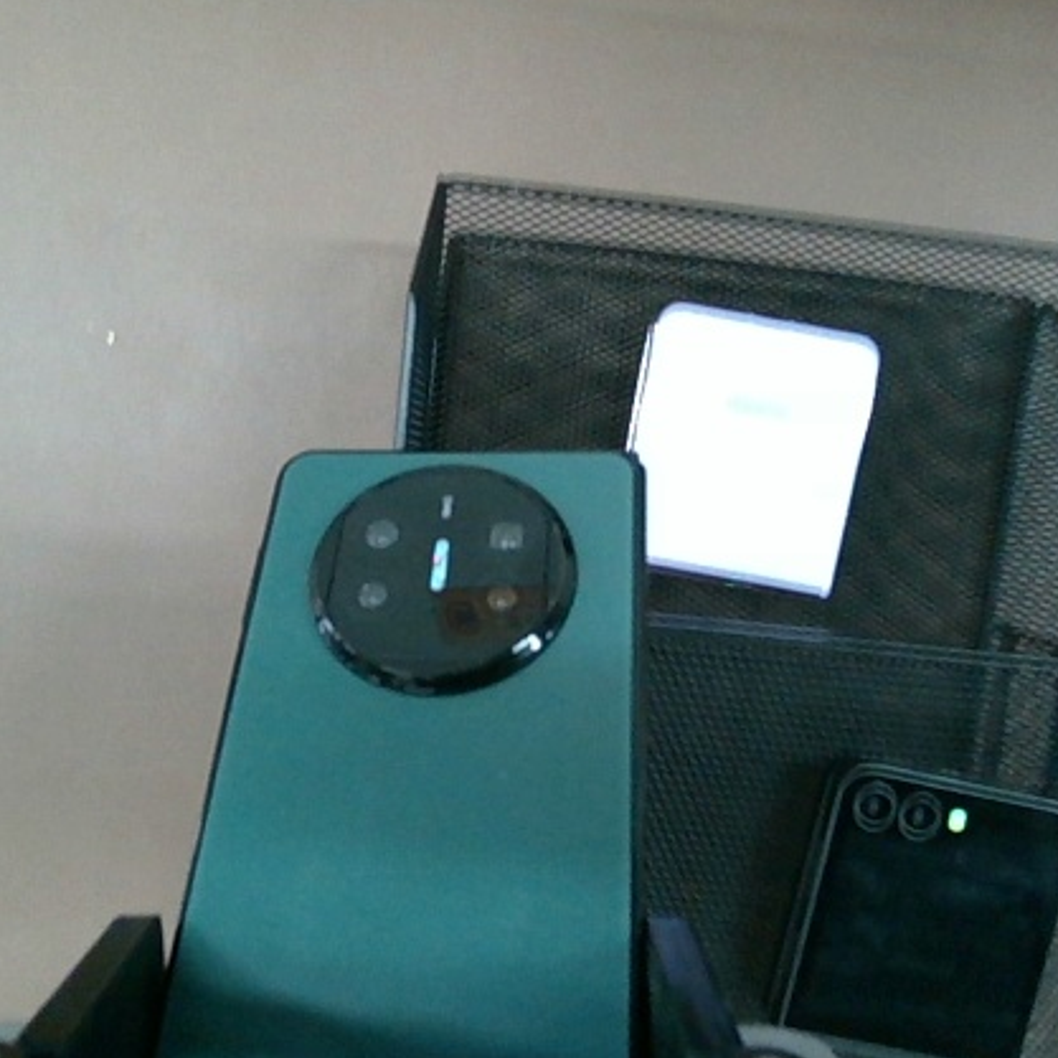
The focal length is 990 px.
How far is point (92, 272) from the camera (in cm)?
39.5
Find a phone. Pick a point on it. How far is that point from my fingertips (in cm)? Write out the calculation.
Where the fingertips would meet: at (408, 957), depth ≈ 16.4 cm
Phone: at (402, 1016), depth ≈ 13.8 cm
Ahead = object depth - fingertip depth = 13.8 - 16.4 = -2.6 cm
Right of the fingertips ≈ 0.1 cm
Down from the fingertips ≈ -0.1 cm
Total distance = √(ahead² + right² + down²) = √((-2.6)² + 0.1² + (-0.1)²) = 2.6 cm
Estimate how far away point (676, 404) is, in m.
0.319
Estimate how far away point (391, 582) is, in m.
0.163
